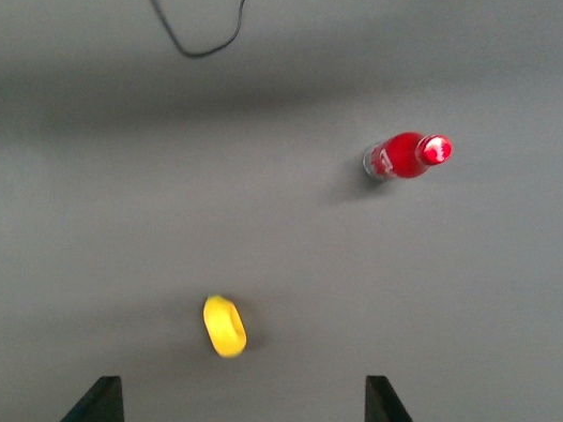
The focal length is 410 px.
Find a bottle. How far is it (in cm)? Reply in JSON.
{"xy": [407, 155], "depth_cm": 42.8}
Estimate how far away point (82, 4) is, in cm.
53.4
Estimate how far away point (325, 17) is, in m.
0.544
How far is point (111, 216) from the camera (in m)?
0.569
